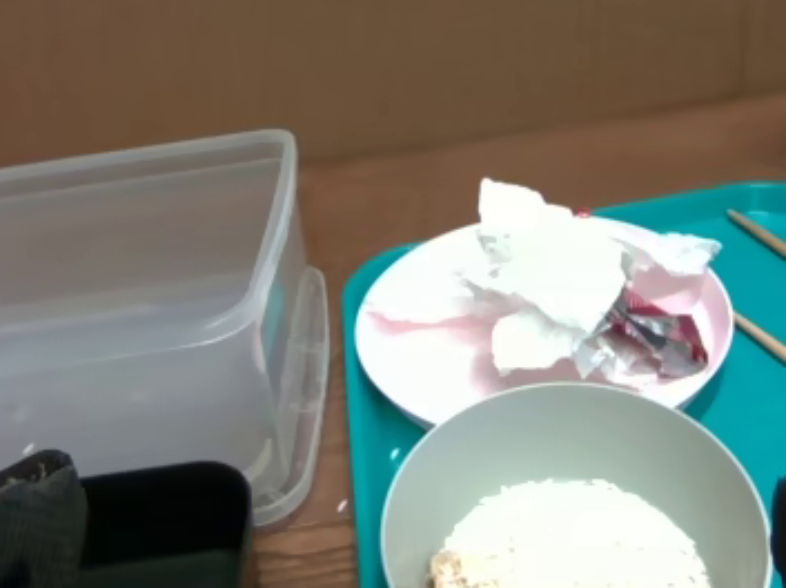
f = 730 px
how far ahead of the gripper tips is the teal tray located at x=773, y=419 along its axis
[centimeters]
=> approx. 17.3 centimeters
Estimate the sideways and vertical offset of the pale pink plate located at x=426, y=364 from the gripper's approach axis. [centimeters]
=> 0.2 centimeters to the left, 14.6 centimeters down
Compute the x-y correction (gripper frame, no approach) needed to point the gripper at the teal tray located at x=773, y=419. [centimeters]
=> 14.8 centimeters to the right, 13.5 centimeters down
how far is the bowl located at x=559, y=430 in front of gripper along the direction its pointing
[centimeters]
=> approx. 14.6 centimeters
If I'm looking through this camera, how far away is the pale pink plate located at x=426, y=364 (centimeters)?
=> approx. 36.5 centimeters
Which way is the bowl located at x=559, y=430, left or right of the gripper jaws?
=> right
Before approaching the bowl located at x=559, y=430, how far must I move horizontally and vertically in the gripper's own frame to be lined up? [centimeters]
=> 5.0 centimeters to the right, 11.7 centimeters down
